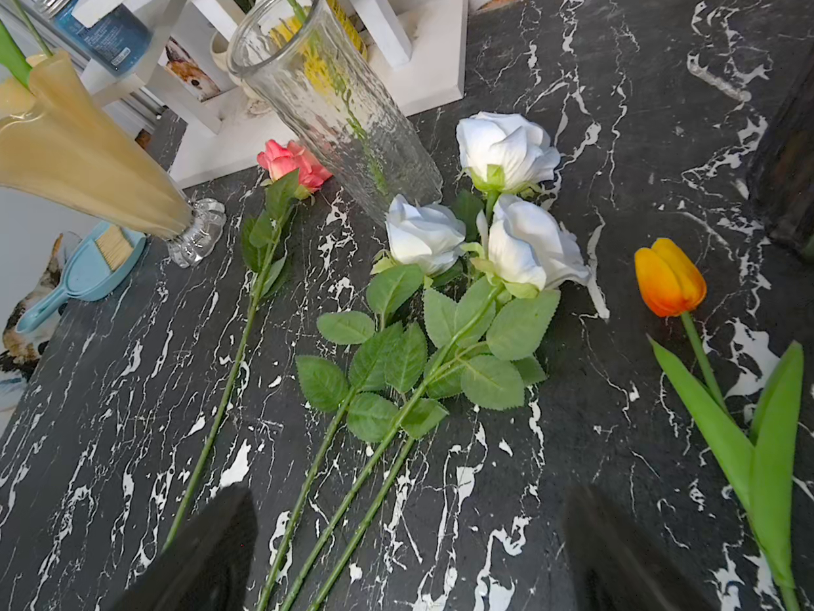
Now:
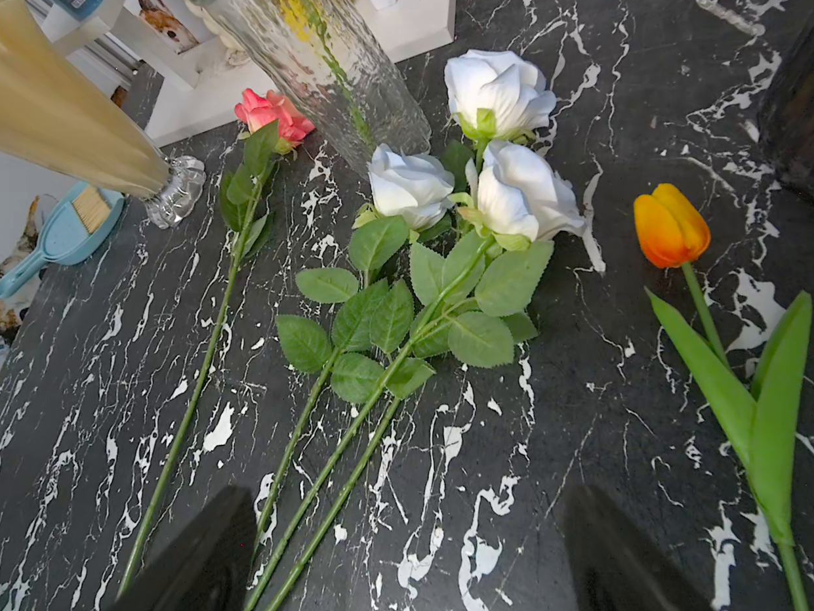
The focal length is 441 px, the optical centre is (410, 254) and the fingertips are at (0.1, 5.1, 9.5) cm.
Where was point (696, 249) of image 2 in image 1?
[693, 300]
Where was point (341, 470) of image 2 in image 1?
[356, 508]
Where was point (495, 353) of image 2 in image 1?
[506, 396]
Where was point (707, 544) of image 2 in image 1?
[712, 586]
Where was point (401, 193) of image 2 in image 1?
[417, 242]
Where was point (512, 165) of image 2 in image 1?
[521, 219]
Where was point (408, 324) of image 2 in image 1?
[422, 366]
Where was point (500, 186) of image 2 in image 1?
[510, 239]
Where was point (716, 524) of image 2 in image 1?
[721, 566]
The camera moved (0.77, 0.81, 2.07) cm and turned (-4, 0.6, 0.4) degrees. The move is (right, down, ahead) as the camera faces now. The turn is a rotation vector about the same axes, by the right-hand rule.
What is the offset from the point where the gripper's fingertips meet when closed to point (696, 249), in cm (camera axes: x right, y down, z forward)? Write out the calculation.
Match in image 1: (693, 300)
Lens distortion: small, but non-square pixels can throw off triangulation
Estimated depth ≈ 24.0 cm
Right of the camera = (x − centre x) × depth / focal length = (696 − 410) × 24.0 / 441 = 15.6 cm
Down from the camera = (y − centre y) × depth / focal length = (249 − 254) × 24.0 / 441 = -0.3 cm
Offset = (right, down, depth) − fingertips = (15.6, -0.3, 24.0) − (0.1, 5.1, 9.5) = (15.5, -5.4, 14.5) cm
Between the fingers? no
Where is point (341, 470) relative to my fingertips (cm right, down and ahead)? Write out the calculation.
Match in image 1: (356, 508)
Lens distortion: small
Corrected for the turn = (356, 508) rotated by (4, -0.6, -0.4) degrees = (355, 469)
Disparity in x = 355 − 341 = 14 px
Pixels from centre = 355 − 410 = -55 px
Depth = (focal length × move right − pixels from centre × move ahead) / disparity = (441 × 0.77 − (-55) × 2.07) / 14 = (339.57 − (-113.85)) / 14 = 453.42 / 14 = 32.4 cm
Right of the camera ≈ -5.1 cm
Down from the camera ≈ 14.8 cm
Offset = (right, down, depth) − fingertips = (-5.1, 14.8, 32.4) − (0.1, 5.1, 9.5) = (-5.2, 9.7, 22.9) cm
Between the fingers? no
